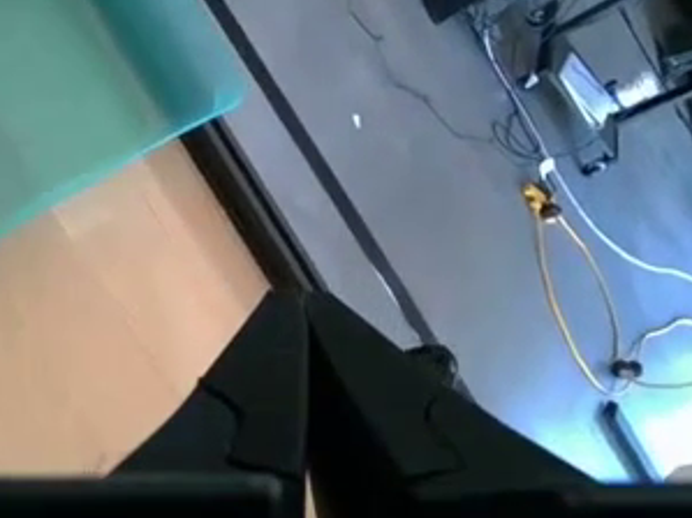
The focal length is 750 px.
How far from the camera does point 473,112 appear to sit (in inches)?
106.66

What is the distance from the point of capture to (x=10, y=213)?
317mm

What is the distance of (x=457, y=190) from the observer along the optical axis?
2.43 meters

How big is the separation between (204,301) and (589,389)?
2.47 metres

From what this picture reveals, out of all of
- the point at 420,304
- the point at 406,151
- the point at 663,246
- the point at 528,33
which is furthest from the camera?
the point at 663,246

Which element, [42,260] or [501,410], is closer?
[42,260]

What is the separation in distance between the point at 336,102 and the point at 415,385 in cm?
204.0

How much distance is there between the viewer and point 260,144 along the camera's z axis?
1769 millimetres

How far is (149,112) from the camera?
1.301ft

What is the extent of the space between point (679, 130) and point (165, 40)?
15.340 ft

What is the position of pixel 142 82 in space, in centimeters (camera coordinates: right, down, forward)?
(-11.2, -9.7, 39.6)

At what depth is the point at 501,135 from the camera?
280.8 cm

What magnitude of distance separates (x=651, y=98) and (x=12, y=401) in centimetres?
342.6

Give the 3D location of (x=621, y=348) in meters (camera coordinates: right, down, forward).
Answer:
(0.993, 0.318, 2.965)

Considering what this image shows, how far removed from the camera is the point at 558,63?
309.9 centimetres

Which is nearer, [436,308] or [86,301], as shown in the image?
[86,301]

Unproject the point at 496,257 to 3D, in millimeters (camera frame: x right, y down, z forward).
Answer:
(464, -9, 2476)

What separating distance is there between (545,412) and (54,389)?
2.24 metres

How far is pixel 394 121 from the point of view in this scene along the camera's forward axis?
2.27 metres

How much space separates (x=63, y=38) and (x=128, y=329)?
15.6cm

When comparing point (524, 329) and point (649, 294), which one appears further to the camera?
point (649, 294)

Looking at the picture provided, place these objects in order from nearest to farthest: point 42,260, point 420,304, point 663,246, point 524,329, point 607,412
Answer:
point 42,260
point 420,304
point 524,329
point 607,412
point 663,246

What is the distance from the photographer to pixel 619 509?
39 mm
